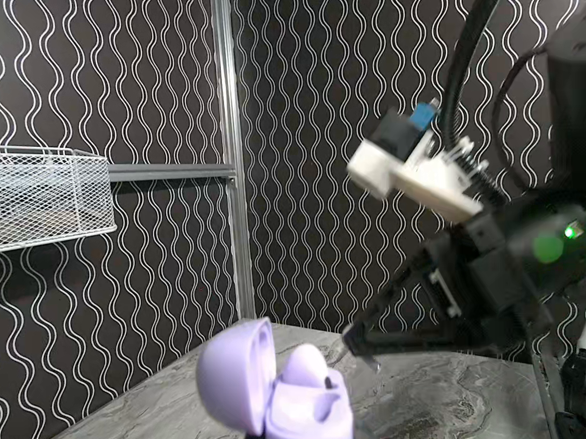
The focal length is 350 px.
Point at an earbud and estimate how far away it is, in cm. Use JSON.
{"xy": [307, 371], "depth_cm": 9.0}
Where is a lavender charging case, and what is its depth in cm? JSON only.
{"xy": [297, 405], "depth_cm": 8.2}
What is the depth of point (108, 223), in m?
0.538
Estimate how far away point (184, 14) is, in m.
0.824
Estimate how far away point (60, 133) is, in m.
0.599
